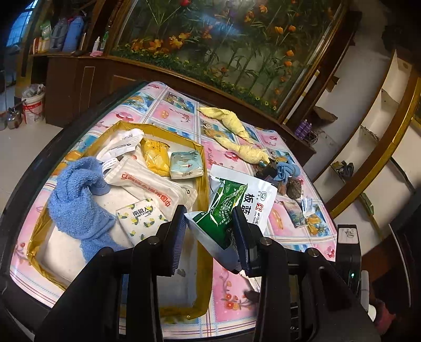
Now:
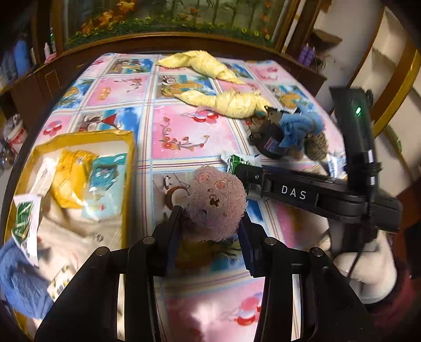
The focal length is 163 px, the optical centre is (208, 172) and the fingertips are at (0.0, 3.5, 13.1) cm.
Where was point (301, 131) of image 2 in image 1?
[287, 172]
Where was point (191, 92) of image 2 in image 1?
[224, 138]
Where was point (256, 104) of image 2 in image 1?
[263, 156]
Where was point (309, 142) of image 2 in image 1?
[290, 186]
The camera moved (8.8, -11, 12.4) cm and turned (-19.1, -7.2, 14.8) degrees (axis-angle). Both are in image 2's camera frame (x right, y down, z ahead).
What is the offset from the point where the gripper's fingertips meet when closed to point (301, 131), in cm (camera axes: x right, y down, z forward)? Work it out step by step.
In image 1: (287, 172)
Lens distortion: significant, but it mostly cancels in the depth
Corrected for the turn = (287, 172) rotated by (19.1, 7.2, -14.8) degrees = (311, 87)
Shift in y = 87 - 131 = -44 px
Pixels from centre = 87 - 172 = -85 px
Depth = (focal length * move down - pixels from centre * move ahead) / shift = (163 * (-11) - (-85) * 12.4) / (-44) = (-1793 - (-1054)) / (-44) = -739 / (-44) = 16.8 cm
Right of the camera ≈ 11.1 cm
Down from the camera ≈ -4.9 cm
Offset = (right, down, depth) - fingertips = (11.1, -4.9, 16.8) - (0.0, 3.5, 13.1) = (11.1, -8.4, 3.7) cm
Would closing now pinch that exact spot? no
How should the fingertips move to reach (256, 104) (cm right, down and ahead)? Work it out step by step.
In image 1: (263, 156)
Lens distortion: too large to triangulate
Depth by eye ≈ 25.5 cm
Right of the camera ≈ 8.3 cm
Down from the camera ≈ -11.8 cm
Offset = (right, down, depth) - fingertips = (8.3, -11.8, 25.5) - (0.0, 3.5, 13.1) = (8.3, -15.3, 12.4) cm
Would closing now pinch that exact spot? no
